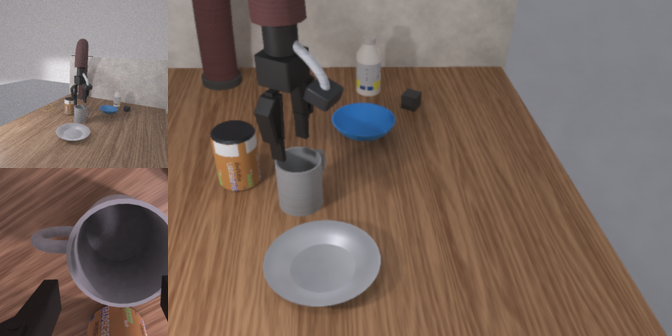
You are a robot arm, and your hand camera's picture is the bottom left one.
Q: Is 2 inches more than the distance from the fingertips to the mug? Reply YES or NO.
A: NO
